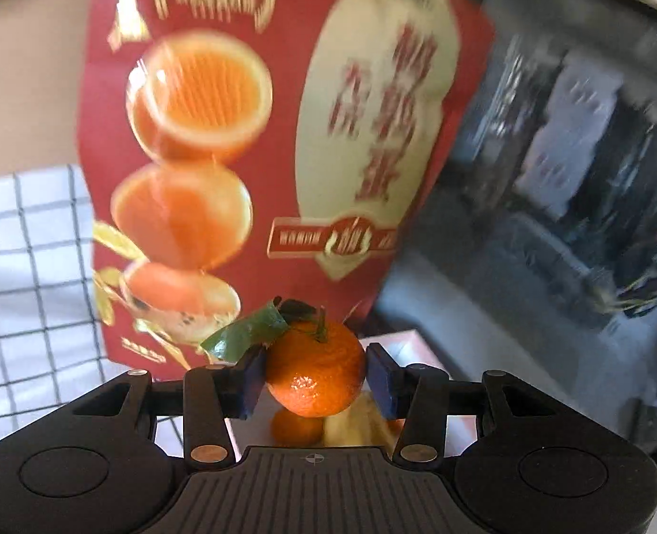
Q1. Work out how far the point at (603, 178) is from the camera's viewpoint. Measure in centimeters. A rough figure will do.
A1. I'd say 21 cm.

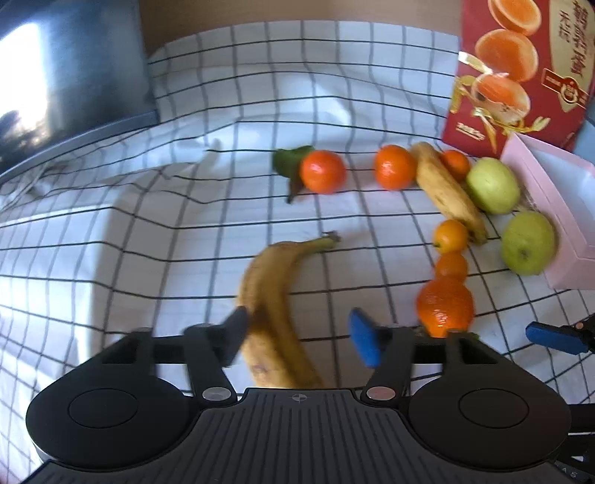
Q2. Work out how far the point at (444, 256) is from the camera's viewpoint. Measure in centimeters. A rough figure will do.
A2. I'd say 20 cm.

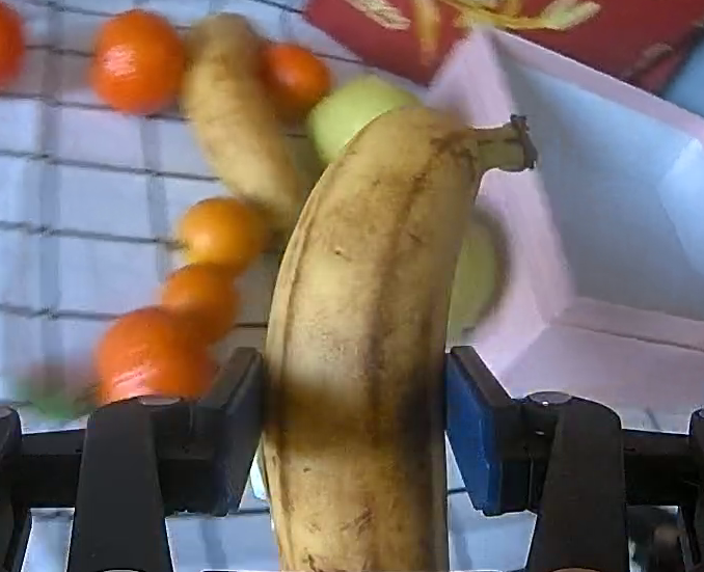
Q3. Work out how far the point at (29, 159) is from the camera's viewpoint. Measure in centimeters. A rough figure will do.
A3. I'd say 31 cm.

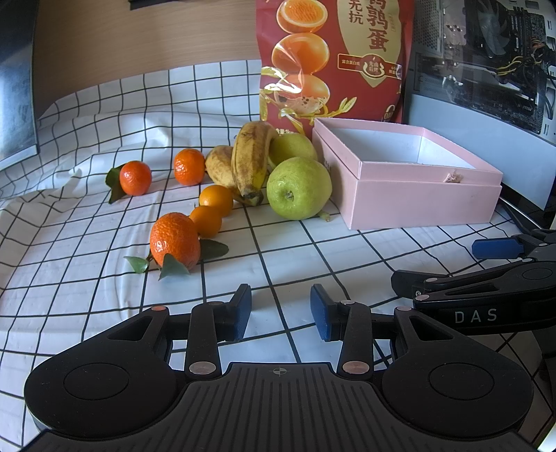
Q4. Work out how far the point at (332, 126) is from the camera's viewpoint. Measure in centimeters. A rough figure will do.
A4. I'd say 36 cm.

